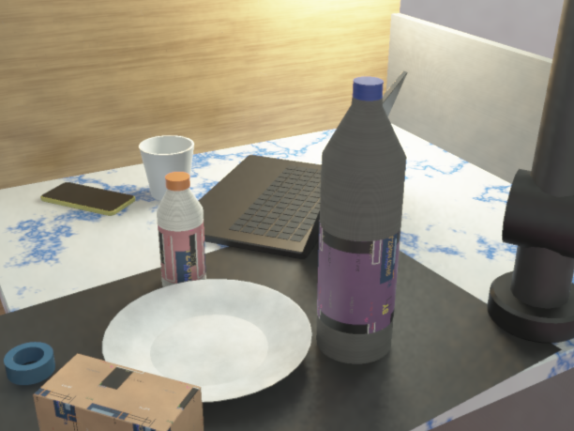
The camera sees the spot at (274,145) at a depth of 1430 millimeters.
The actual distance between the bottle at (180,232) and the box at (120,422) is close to 316 millimeters.
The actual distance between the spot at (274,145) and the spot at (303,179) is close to 206 millimeters.
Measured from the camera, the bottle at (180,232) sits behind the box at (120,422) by 274 millimeters.
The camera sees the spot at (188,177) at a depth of 903 millimeters.
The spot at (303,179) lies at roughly 1246 millimeters from the camera.
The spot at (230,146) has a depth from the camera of 1412 millimeters.
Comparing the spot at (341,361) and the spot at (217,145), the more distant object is the spot at (217,145).
